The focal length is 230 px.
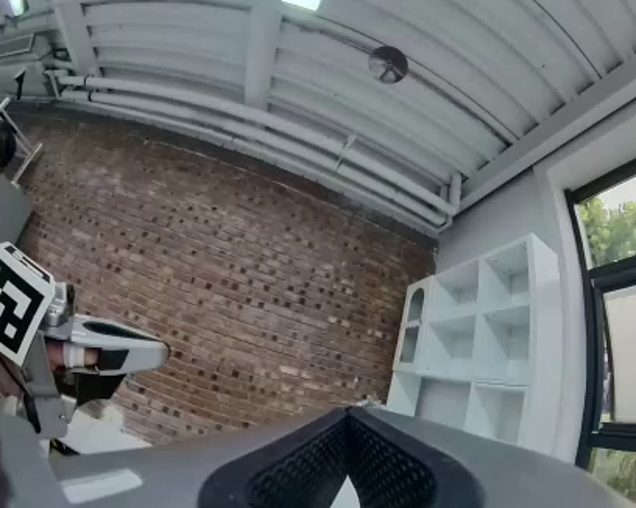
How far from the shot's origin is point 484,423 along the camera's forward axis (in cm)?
70.0

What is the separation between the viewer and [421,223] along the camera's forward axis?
1.900 metres

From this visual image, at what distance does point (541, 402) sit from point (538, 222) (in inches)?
42.31

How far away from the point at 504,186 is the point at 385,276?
3.883ft

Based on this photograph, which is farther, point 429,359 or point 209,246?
point 209,246

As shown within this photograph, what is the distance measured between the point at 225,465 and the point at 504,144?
214.3 cm

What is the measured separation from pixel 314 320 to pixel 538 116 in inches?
81.77

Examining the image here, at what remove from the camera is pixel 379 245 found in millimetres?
1891

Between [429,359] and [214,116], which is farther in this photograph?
[214,116]

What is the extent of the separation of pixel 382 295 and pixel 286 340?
0.800 meters

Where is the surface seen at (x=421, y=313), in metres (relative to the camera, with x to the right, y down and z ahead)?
(0.647, 0.367, 1.343)

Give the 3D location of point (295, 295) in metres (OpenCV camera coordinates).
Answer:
(-0.157, 0.277, 1.583)

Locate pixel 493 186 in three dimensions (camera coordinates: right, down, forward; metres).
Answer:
(1.317, -0.573, 1.516)

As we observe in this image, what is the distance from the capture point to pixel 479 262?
1.053 metres

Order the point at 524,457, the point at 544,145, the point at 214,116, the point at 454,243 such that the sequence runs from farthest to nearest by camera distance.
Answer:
1. the point at 454,243
2. the point at 214,116
3. the point at 544,145
4. the point at 524,457

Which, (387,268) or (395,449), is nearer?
(395,449)

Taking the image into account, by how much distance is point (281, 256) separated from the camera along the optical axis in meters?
1.658

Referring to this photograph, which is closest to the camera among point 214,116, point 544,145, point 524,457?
point 524,457

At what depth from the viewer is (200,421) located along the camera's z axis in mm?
1159

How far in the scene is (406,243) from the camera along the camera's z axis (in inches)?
77.55

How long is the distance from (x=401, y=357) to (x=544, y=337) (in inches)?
36.59

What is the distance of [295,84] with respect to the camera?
1.635 meters

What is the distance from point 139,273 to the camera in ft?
4.602
